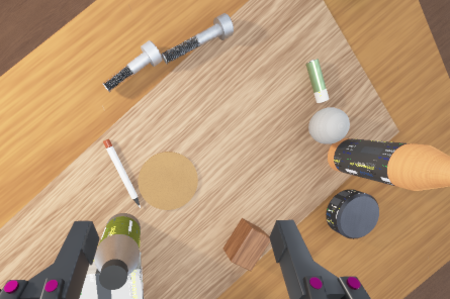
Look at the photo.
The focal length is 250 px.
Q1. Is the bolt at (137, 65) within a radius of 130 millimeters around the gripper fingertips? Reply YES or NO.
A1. NO

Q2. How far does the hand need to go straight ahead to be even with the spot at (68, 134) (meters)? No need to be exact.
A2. 0.23 meters in the pointing direction.

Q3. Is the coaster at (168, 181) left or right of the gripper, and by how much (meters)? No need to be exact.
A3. 0.03 meters to the left to line up with the coaster at (168, 181).

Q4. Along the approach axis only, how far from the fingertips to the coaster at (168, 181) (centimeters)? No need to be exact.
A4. That'd be 21 centimeters.

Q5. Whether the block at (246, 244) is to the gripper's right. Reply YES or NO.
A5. YES

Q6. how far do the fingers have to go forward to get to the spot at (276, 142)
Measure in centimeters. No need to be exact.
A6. The spot at (276, 142) is 26 centimeters ahead.

